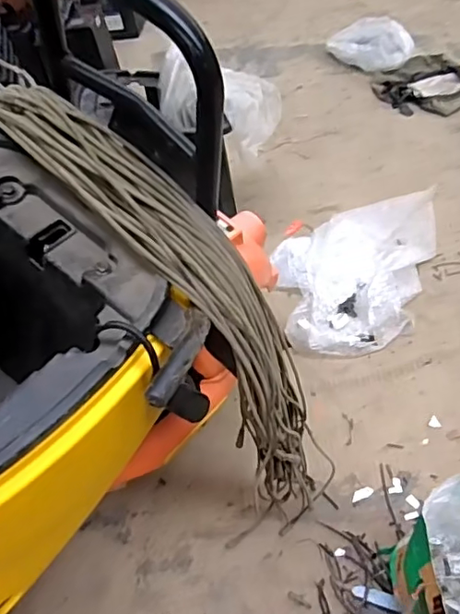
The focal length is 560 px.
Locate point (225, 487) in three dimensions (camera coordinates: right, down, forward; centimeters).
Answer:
(-0.7, 30.3, 92.0)

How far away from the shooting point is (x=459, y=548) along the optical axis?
28.93 inches

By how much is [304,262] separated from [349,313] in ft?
0.521

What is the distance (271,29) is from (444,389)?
156.6 cm

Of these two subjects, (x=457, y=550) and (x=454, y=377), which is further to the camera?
(x=454, y=377)

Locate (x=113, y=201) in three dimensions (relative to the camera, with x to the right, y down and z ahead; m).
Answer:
(-0.091, -0.081, 0.468)

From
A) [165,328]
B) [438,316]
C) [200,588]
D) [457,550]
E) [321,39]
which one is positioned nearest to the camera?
[165,328]

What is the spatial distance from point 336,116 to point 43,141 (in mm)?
1327

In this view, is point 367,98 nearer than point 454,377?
No

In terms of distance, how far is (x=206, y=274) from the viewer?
476 millimetres

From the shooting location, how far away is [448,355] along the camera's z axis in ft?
3.384

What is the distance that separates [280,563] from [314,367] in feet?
1.193

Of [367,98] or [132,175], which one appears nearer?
[132,175]

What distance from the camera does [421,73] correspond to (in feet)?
5.588

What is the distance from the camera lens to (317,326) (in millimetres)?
1099

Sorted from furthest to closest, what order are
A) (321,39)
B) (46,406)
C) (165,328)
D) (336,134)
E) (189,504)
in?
(321,39) → (336,134) → (189,504) → (165,328) → (46,406)

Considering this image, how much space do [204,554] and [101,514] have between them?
0.630 ft

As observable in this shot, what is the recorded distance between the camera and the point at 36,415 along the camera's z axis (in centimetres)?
41.7

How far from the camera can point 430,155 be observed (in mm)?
1490

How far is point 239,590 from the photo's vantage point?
0.801 meters

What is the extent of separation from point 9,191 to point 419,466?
0.722 m

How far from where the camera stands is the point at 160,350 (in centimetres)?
46.3

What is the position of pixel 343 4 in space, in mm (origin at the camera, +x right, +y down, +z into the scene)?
(421, -1093, 2155)
